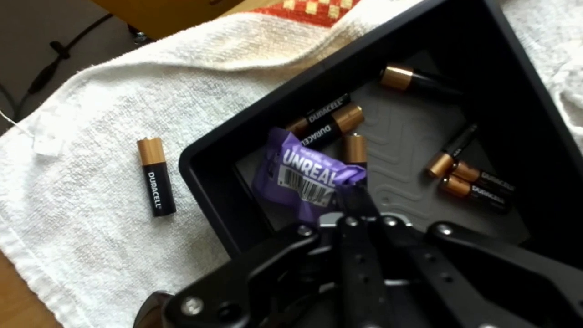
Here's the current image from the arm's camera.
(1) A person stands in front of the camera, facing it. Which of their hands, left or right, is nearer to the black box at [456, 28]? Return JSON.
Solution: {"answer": "left"}
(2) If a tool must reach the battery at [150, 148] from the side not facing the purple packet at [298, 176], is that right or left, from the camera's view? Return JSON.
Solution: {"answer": "left"}
